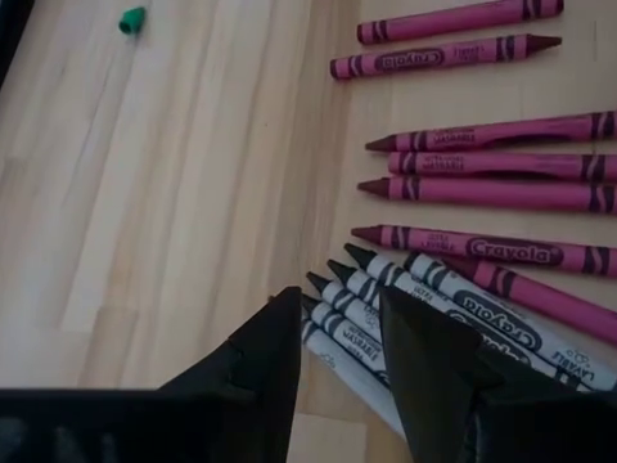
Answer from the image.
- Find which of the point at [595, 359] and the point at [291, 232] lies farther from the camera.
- It would be the point at [291, 232].
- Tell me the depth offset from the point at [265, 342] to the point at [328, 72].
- Roughly 12.4 cm farther from the camera.
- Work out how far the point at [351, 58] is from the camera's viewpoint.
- Close to 18.8 cm.
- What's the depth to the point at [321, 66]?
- 19.9 cm from the camera.
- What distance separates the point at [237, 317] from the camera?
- Looks like 17.3 cm.
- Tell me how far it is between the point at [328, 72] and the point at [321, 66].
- I get 0.6 cm.
